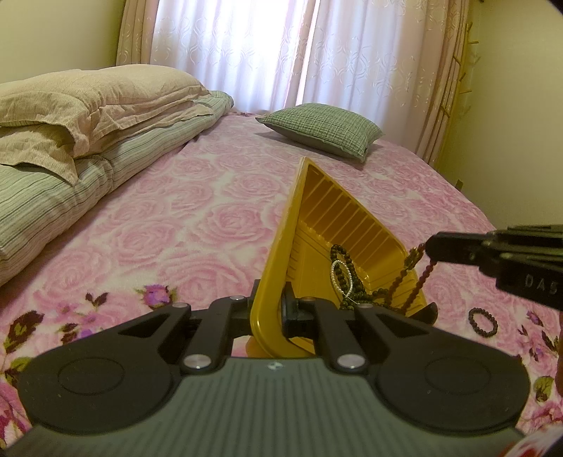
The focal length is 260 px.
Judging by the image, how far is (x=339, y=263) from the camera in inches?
13.16

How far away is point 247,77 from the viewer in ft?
5.82

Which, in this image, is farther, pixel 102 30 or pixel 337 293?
pixel 102 30

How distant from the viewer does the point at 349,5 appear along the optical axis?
1405 mm

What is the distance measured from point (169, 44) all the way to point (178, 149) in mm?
1552

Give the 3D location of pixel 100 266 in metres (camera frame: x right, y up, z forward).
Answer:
(-0.232, -0.061, 0.290)

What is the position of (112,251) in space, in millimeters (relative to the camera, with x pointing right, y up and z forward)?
(-230, -42, 322)

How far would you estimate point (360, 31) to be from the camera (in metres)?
1.51

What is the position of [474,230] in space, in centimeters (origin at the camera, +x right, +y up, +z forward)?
(55.5, -2.6, 57.0)

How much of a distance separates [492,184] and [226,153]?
1972 millimetres

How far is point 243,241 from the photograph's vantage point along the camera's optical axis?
1.299 ft

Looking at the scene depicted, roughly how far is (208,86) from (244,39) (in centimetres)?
46.9

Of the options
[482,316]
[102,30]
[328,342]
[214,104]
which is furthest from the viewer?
[102,30]

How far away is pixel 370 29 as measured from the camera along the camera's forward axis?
1493mm

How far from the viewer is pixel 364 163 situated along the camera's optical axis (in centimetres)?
94.1

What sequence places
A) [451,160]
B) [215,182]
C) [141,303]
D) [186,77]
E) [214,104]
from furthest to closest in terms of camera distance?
[451,160], [214,104], [186,77], [215,182], [141,303]

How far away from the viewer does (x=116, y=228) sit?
367 millimetres

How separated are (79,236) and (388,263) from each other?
48.1cm

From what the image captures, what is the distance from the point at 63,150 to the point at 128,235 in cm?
17.7

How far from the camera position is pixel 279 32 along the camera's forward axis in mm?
1580

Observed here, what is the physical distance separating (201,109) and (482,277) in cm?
101.4

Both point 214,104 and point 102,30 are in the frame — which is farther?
point 102,30

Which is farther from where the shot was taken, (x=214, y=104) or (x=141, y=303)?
(x=214, y=104)
